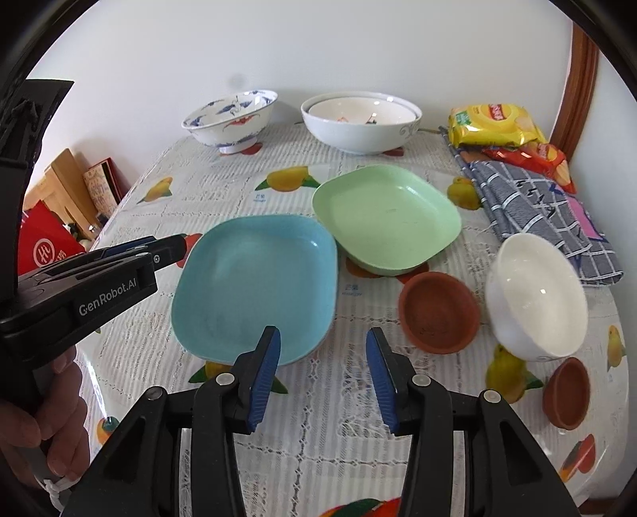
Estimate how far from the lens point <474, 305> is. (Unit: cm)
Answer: About 17.4 cm.
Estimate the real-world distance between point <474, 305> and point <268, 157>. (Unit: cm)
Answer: About 35.8 cm.
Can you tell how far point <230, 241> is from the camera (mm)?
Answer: About 240 mm.
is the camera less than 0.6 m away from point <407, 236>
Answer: Yes.
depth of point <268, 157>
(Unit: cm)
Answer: About 36.5 cm.
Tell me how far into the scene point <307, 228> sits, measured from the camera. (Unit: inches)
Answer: About 9.0 in.
